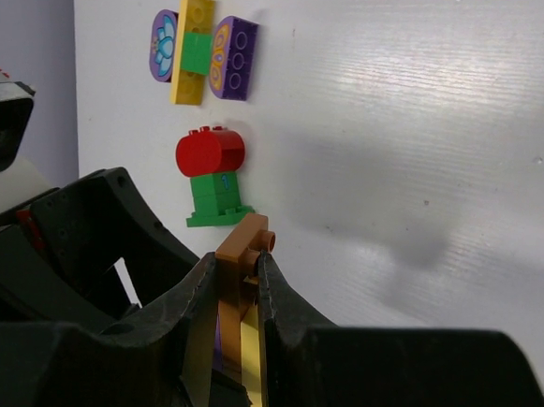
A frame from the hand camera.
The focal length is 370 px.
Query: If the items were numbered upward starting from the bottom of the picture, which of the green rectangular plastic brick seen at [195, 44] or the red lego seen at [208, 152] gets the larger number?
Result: the green rectangular plastic brick
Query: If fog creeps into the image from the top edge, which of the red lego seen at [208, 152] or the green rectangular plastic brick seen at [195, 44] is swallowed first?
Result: the green rectangular plastic brick
